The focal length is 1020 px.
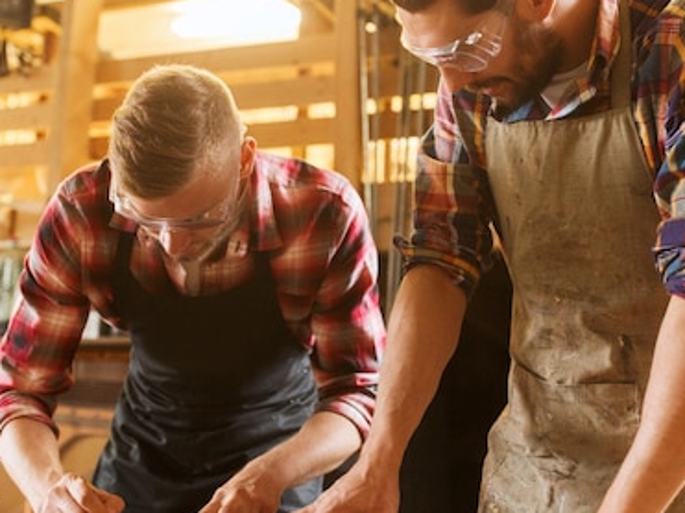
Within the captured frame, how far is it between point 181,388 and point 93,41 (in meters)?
2.54

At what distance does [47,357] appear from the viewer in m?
2.04

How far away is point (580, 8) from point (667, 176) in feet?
0.94

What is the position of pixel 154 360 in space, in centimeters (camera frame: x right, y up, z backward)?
(-39, -22, -212)

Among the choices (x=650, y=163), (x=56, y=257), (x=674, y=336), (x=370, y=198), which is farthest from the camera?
(x=370, y=198)

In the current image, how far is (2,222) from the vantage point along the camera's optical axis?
169 inches

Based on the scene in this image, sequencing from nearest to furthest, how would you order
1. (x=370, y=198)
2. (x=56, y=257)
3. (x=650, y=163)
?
(x=650, y=163)
(x=56, y=257)
(x=370, y=198)

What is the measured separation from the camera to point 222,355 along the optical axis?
2.08m

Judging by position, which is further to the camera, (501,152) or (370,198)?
(370,198)

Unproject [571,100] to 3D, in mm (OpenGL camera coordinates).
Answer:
(347, 236, -1554)

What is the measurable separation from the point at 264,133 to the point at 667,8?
2.46 m

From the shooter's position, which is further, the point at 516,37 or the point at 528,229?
the point at 528,229

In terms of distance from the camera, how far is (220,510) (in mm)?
1688

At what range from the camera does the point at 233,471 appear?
210cm

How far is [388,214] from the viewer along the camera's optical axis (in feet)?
11.7

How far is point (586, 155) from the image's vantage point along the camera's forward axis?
1600mm

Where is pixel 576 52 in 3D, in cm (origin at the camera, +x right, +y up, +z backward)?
(35, 30, -152)

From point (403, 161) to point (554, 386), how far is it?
6.45 feet

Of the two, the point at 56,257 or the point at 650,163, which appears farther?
the point at 56,257

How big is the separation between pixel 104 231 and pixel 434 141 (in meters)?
0.67

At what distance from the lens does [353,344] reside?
2.04 m

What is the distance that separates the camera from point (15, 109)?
4.25 metres

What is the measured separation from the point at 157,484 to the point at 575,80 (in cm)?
120
